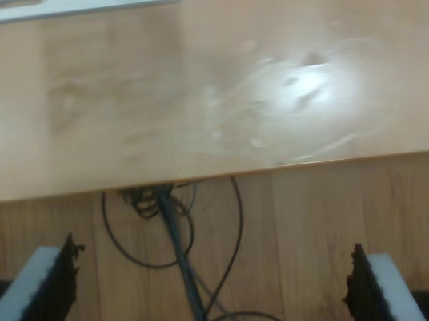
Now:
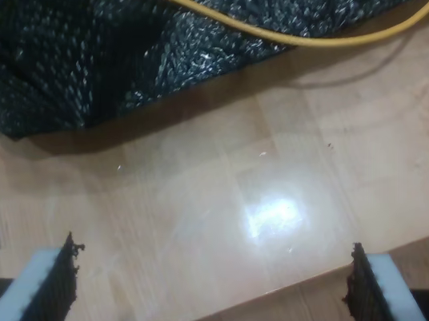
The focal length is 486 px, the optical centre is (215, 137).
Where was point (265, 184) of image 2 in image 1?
out of view
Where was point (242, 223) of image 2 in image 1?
out of view
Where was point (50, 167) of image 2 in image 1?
out of view
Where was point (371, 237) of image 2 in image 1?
out of view
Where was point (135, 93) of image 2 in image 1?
out of view
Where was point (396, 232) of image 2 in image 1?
out of view
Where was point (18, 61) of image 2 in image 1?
out of view
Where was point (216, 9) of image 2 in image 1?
out of view
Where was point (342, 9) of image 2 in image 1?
out of view
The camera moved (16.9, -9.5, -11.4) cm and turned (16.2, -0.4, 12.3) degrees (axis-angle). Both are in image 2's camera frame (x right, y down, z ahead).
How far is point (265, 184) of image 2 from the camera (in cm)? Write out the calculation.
Match in image 1: out of view, so can't triangulate
Depth by eye ≈ 42.0 cm
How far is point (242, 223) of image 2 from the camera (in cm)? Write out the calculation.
Match in image 1: out of view, so can't triangulate
Depth by eye ≈ 41.7 cm
